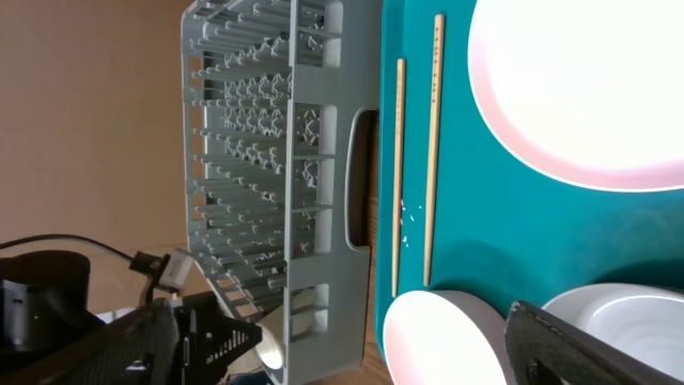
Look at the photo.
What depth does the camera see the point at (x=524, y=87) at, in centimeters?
23 centimeters.
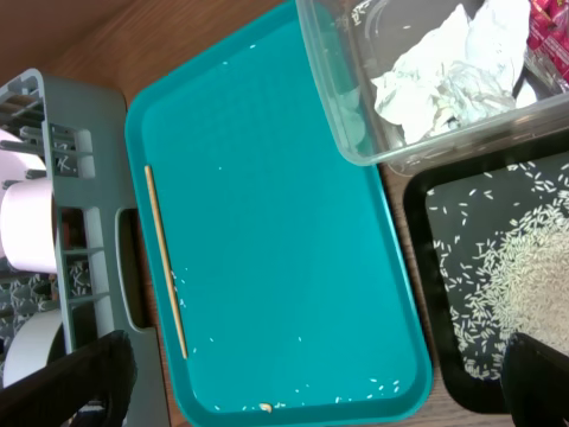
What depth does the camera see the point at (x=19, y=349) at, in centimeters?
41 centimeters.
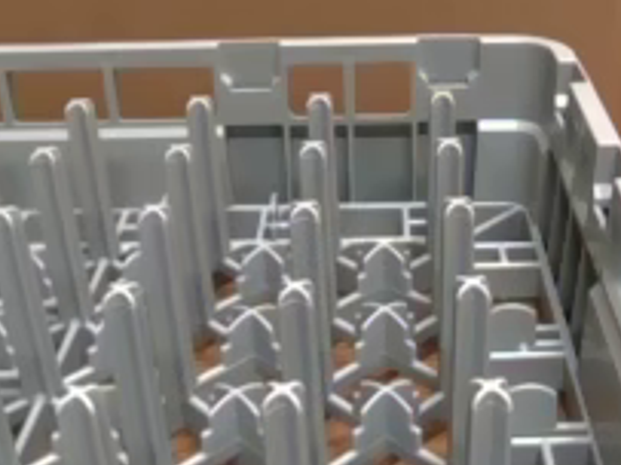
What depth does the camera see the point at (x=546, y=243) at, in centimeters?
46 centimeters.
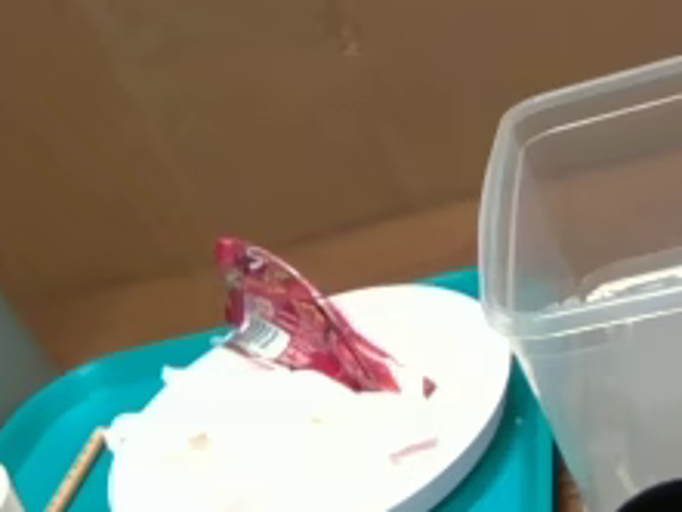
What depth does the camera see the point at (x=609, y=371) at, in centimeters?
29 centimeters.
